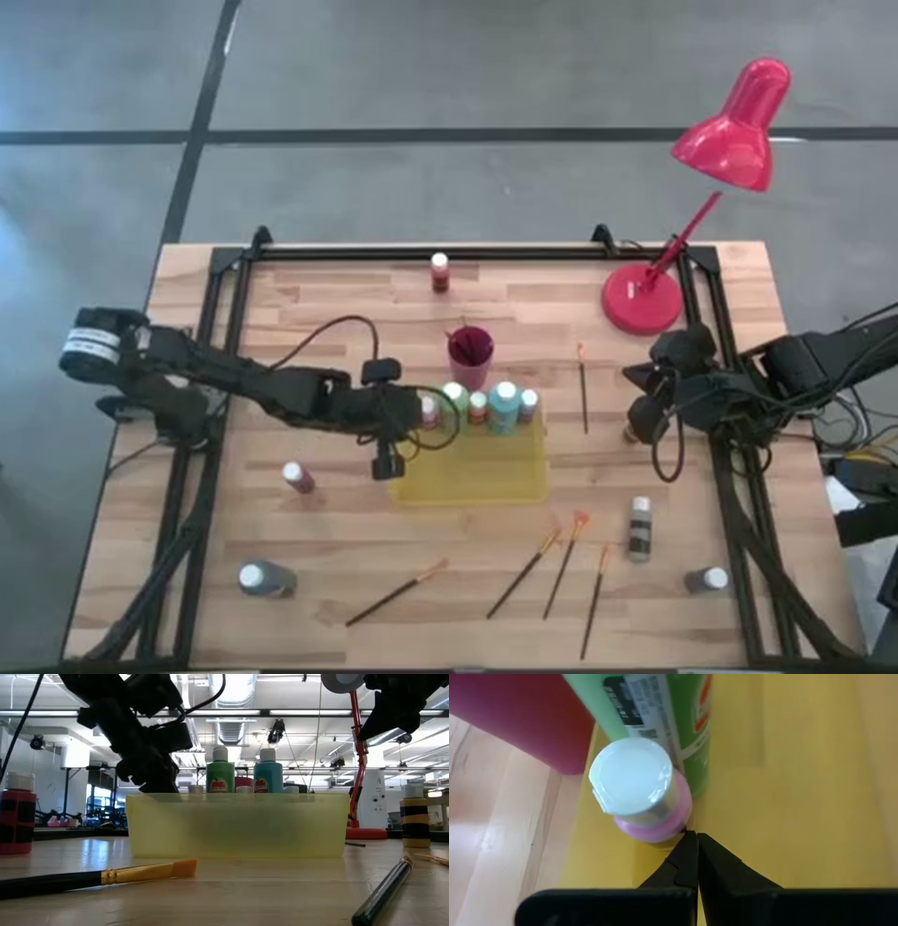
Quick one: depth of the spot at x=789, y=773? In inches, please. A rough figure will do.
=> 6 inches.
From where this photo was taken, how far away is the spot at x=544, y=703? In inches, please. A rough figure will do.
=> 5 inches.
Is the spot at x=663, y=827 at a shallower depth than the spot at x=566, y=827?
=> Yes.
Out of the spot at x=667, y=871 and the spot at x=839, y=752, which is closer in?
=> The spot at x=667, y=871.
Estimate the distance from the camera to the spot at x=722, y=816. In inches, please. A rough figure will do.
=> 6 inches.
